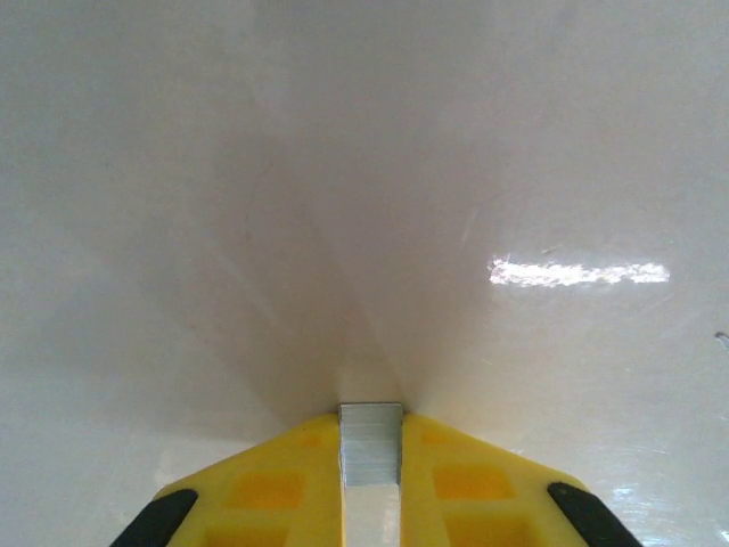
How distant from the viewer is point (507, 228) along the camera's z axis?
0.228 feet

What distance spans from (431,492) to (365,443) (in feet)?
0.088

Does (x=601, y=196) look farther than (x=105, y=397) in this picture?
No

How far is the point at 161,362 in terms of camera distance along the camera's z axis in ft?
0.273

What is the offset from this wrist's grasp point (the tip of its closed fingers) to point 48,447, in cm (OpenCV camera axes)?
(-6.9, 0.2, 0.1)

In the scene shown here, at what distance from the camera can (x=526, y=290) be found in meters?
0.075

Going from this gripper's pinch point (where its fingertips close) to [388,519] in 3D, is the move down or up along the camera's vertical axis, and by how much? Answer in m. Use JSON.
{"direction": "down", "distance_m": 0.024}

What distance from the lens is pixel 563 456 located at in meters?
0.098

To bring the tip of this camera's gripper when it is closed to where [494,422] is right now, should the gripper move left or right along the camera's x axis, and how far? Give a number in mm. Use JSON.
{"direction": "right", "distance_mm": 25}

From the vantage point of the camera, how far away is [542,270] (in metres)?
0.073

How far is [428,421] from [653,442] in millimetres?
51

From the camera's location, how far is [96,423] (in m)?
0.091

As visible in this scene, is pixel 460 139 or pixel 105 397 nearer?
pixel 460 139

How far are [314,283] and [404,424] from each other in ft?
0.109

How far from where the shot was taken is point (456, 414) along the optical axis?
0.297ft

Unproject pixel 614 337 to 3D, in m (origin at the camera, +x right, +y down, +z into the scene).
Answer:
(0.045, 0.012, 0.081)

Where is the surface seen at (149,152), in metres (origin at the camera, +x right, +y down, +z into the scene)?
(-0.031, -0.017, 0.063)

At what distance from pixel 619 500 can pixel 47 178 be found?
0.439 ft

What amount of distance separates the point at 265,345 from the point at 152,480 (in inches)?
1.95

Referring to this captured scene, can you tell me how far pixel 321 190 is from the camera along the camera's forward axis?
0.217 ft

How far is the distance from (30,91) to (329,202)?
0.042 meters

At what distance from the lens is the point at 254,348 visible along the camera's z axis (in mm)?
81

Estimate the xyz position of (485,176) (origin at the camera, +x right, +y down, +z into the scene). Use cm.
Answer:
(1.8, -1.4, 6.5)

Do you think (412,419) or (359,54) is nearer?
(359,54)

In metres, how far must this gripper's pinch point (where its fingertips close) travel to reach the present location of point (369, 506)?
0.020
